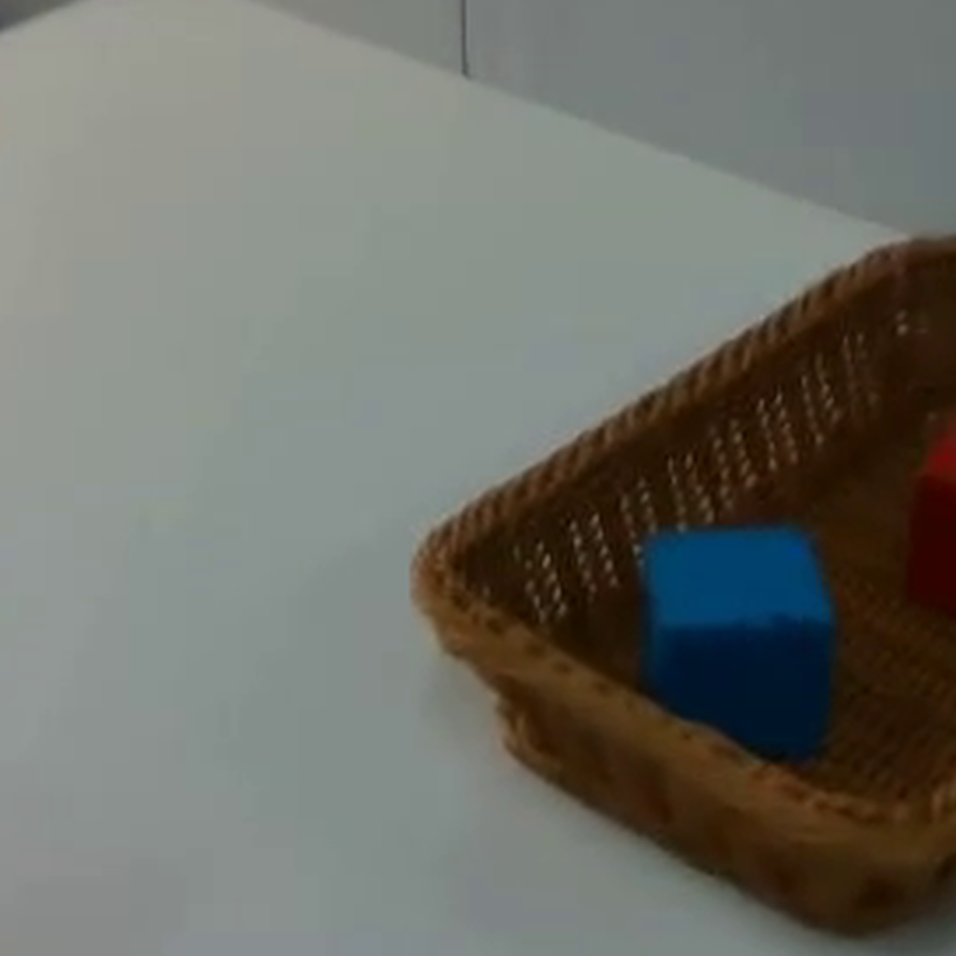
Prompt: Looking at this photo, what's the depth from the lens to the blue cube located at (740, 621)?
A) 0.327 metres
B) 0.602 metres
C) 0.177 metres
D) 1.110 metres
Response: B

